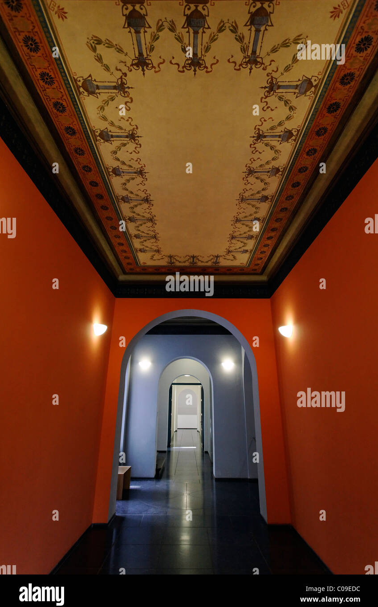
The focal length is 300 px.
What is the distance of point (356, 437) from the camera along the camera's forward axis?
2.16 m

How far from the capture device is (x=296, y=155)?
8.06 feet

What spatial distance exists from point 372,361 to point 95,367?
3.07m

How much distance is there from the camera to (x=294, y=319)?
3586 millimetres

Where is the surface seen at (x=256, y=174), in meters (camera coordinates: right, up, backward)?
(0.59, 1.13, -2.66)

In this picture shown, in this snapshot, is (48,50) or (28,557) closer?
(48,50)

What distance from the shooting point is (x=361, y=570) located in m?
2.07

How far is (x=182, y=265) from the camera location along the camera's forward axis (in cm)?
440

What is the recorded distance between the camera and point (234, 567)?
289 centimetres

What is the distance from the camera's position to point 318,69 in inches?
72.2

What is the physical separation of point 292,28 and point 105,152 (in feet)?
4.91

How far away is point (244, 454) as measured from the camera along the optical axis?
6.46 metres

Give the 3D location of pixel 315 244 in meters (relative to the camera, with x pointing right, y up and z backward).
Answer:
(1.25, 0.58, -2.99)

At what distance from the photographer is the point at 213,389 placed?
6845mm

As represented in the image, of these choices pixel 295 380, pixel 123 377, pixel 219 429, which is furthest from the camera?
pixel 219 429

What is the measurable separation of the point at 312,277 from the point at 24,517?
3.13 meters

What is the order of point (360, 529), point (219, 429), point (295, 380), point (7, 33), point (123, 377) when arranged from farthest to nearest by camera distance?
point (219, 429), point (123, 377), point (295, 380), point (360, 529), point (7, 33)

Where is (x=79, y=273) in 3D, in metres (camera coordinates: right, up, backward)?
(-1.17, 0.32, -3.22)

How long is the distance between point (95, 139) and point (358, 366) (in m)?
2.58

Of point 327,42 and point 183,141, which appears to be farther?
point 183,141

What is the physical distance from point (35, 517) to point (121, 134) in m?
2.97

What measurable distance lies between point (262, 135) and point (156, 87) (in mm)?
841

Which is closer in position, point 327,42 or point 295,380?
point 327,42
